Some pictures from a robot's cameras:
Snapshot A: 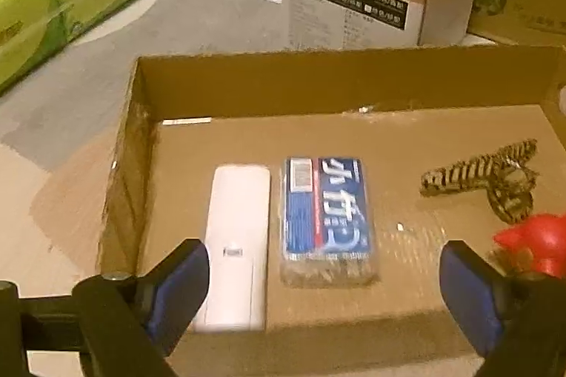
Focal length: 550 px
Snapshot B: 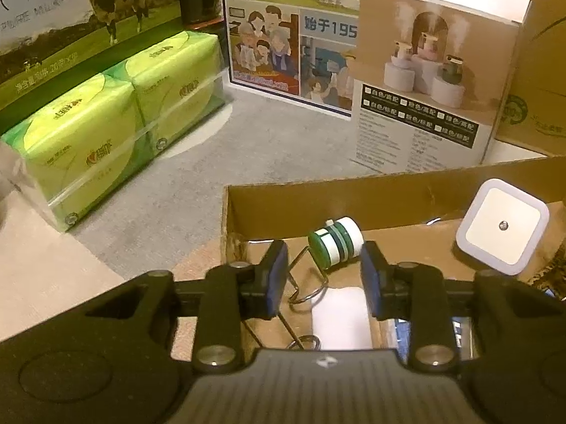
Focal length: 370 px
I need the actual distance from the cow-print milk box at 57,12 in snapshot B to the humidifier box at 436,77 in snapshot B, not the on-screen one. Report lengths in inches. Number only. 13.7
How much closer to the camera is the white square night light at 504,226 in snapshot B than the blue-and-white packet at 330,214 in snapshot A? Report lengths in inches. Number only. 2.3
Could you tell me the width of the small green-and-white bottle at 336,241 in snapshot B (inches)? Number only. 1.6
